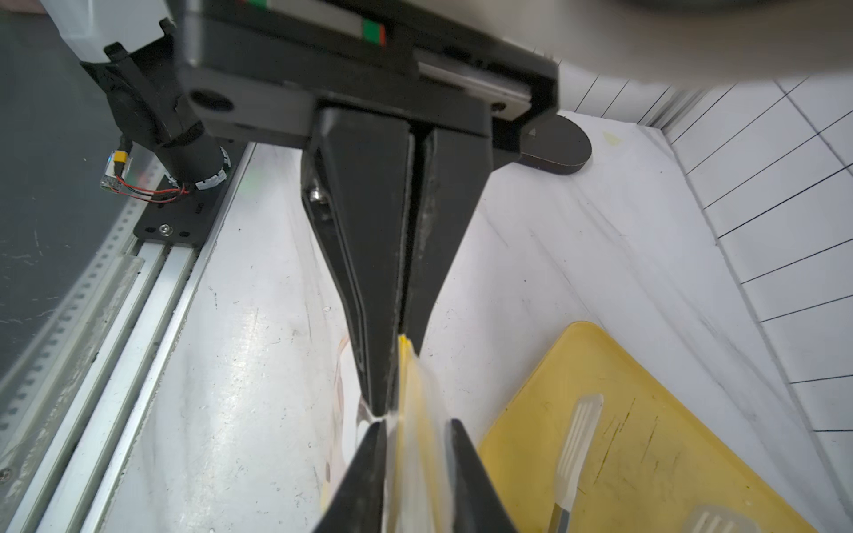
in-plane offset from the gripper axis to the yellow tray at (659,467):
right: 25 centimetres, down: 22 centimetres
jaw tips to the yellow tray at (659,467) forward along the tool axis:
13 centimetres
